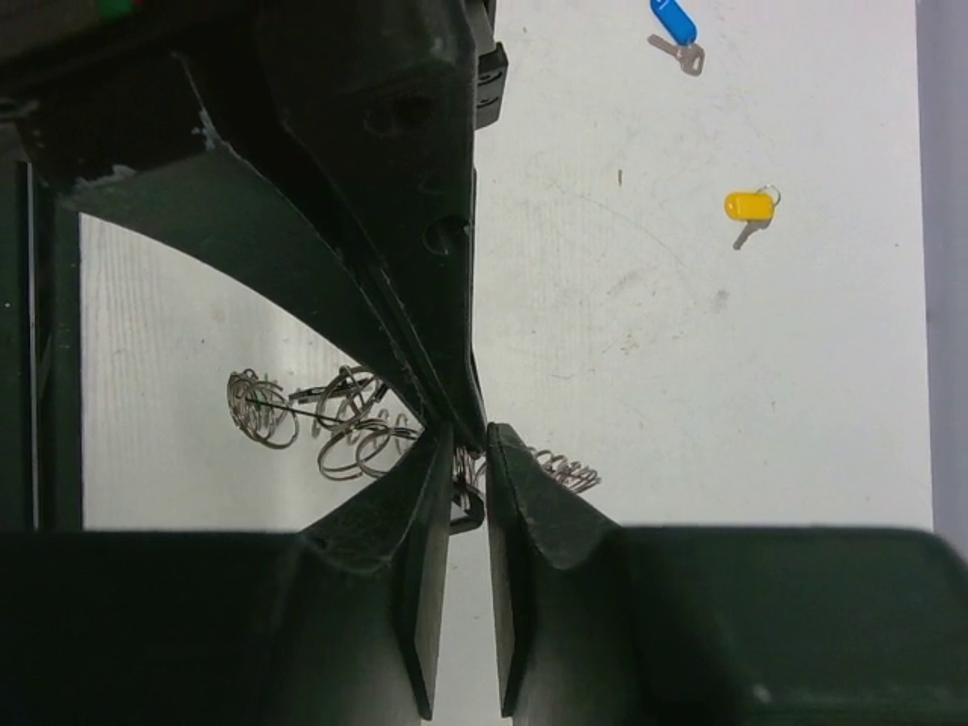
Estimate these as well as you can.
Q1. Sliding the camera sideways to get the yellow key at [744, 204] out of the shot quickest, which way should it move, left or right?
A: left B: right
A1. A

Q2. Would turning the camera left swing it away from or toward the yellow key at [744, 204]?
A: toward B: away from
A2. B

